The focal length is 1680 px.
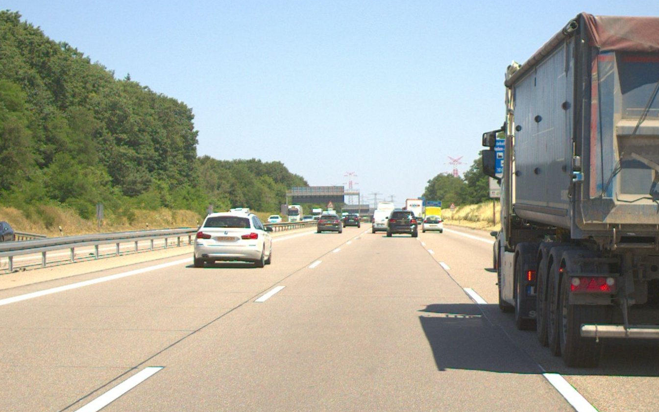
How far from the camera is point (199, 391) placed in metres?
13.9

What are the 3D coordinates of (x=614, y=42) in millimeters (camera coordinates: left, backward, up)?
(-2399, -14085, 1365)

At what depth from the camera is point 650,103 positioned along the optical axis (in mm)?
14103

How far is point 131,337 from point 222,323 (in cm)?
249

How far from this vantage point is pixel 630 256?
15045 mm

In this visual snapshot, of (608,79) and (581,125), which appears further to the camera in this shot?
(581,125)

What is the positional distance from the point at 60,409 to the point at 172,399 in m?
1.09

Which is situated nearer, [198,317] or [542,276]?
[542,276]

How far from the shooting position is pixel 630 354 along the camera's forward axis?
1494 cm

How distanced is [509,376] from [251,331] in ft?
20.0

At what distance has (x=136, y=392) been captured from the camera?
1373 centimetres

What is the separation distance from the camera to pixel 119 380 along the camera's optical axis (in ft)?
48.5

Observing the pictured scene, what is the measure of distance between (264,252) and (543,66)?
22.9 m

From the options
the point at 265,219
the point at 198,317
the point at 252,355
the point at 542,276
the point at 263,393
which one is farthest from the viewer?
the point at 265,219

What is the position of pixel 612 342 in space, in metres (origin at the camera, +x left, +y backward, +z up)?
(-2.43, -14.33, -1.16)

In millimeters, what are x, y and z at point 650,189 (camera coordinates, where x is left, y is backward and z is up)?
(-2719, -14148, 136)

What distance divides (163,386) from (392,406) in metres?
2.37

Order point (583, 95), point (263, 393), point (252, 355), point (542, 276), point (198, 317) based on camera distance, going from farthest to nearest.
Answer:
point (198, 317) → point (542, 276) → point (252, 355) → point (583, 95) → point (263, 393)

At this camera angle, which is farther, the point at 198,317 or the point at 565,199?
the point at 198,317

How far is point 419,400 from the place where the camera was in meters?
13.5

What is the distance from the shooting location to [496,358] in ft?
56.6

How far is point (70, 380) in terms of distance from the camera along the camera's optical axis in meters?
14.7

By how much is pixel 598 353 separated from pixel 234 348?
4.74 m
